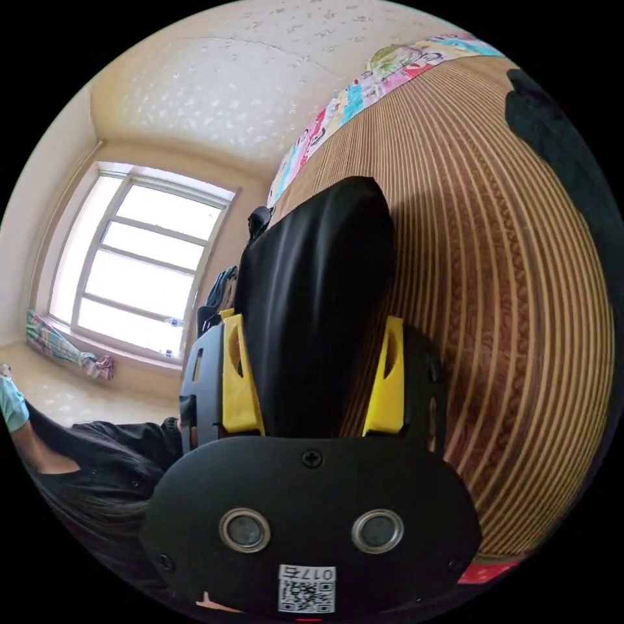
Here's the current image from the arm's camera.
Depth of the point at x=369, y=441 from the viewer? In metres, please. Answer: 0.047
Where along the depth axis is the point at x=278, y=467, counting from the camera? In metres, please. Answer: 0.041
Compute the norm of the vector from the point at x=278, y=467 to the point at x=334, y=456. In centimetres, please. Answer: 1.7
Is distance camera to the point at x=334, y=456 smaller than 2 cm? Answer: No
